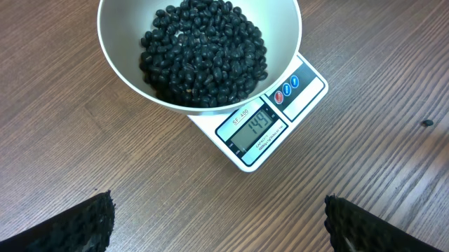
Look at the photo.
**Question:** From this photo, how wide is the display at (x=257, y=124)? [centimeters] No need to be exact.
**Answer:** That'd be about 2 centimeters.

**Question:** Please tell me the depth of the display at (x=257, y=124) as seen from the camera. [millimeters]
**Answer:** Somewhere near 258 millimeters.

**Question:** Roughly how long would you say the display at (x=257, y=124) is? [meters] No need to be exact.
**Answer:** It's about 0.05 meters long.

